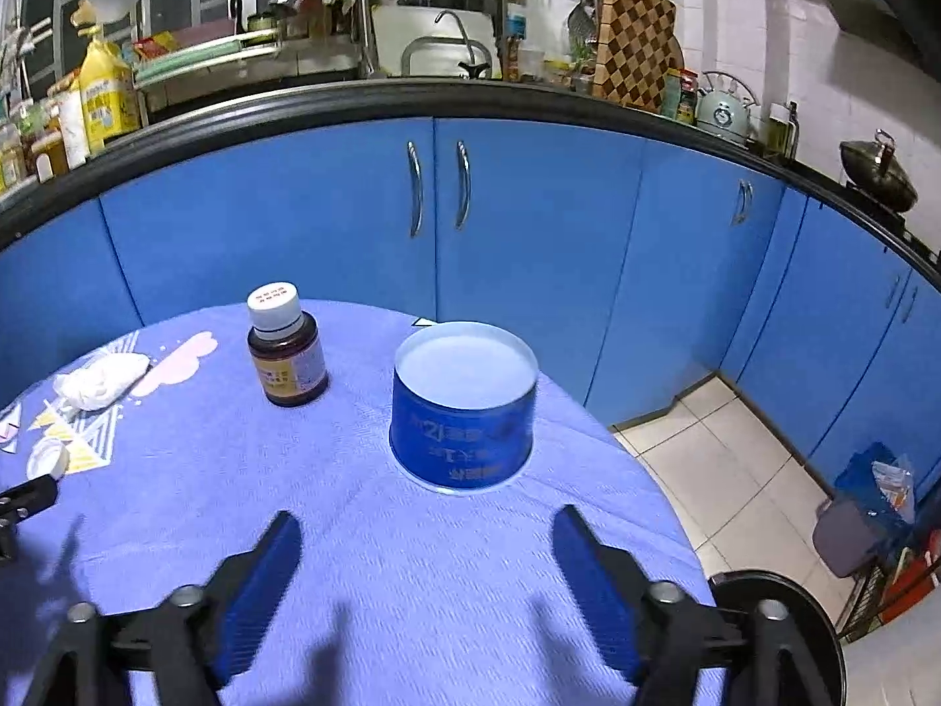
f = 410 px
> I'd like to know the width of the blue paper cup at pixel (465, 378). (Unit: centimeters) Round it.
7
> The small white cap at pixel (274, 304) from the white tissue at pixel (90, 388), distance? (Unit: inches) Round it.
7
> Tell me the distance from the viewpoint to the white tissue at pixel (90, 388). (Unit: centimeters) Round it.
23
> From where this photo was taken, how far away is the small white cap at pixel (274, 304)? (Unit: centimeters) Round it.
21
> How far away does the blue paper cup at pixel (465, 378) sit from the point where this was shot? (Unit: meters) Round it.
0.19
